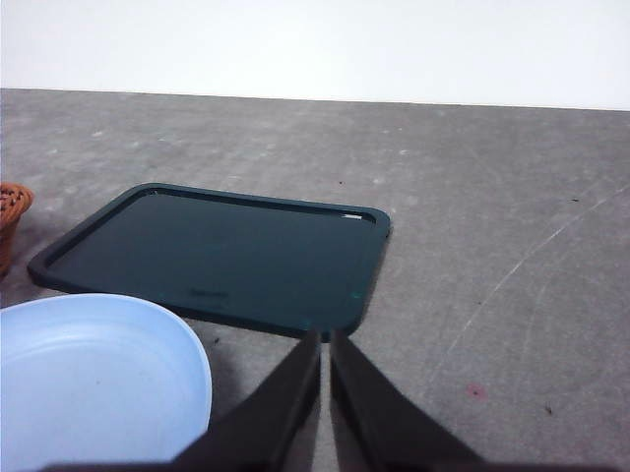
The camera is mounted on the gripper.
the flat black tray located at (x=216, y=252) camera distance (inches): 14.2
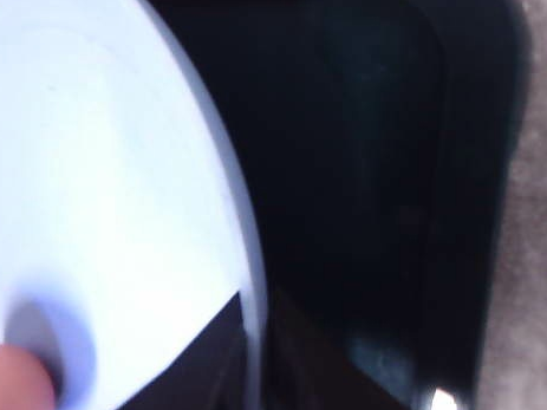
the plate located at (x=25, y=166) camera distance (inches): 6.8
